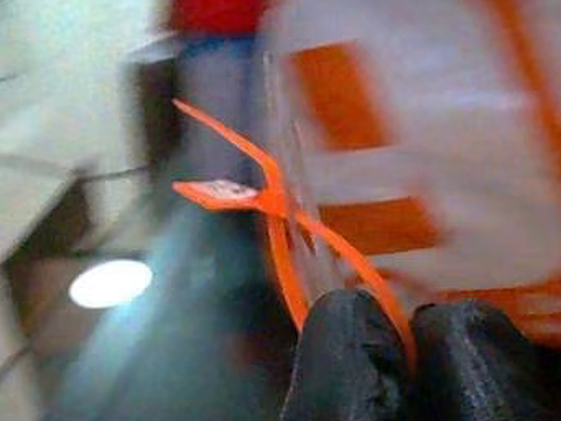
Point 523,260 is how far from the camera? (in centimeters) 33.1 centimeters
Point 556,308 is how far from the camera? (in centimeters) 34.1 centimeters
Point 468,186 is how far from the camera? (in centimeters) 32.0 centimeters
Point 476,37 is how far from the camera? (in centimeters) 28.8 centimeters
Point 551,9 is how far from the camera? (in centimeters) 27.1 centimeters
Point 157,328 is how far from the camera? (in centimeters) 44.4 centimeters
